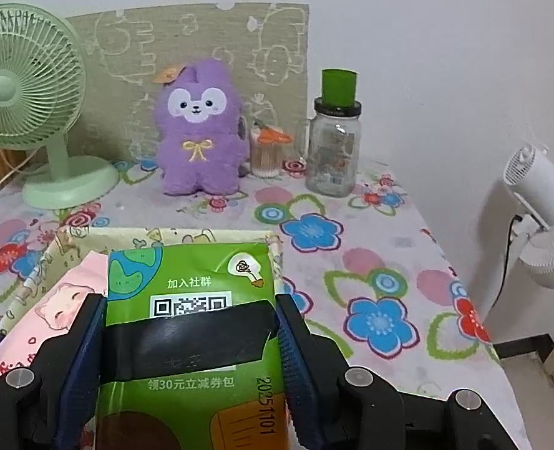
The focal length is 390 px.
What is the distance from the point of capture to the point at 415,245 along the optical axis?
1.617 ft

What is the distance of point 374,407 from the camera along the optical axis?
0.074 m

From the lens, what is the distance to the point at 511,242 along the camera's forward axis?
67.0 cm

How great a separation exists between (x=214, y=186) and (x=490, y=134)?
23.04 inches

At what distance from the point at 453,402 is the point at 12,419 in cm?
9.3

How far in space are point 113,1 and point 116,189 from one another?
0.326 metres

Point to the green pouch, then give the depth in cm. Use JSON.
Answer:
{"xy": [191, 353], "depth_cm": 9.6}

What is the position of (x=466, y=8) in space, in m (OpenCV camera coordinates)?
(0.381, -0.384, 0.574)

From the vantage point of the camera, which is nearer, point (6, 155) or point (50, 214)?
point (50, 214)

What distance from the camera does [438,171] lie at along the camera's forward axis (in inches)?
29.27

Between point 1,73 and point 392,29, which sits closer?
point 1,73

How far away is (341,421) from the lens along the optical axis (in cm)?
7.5

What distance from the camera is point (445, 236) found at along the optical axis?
83.2 cm

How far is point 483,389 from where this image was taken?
11.92 inches

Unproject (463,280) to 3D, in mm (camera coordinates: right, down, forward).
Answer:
(490, 143, 910)

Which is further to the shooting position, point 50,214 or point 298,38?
point 298,38

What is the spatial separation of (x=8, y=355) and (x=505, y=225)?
3.226 feet

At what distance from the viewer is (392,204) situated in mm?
579
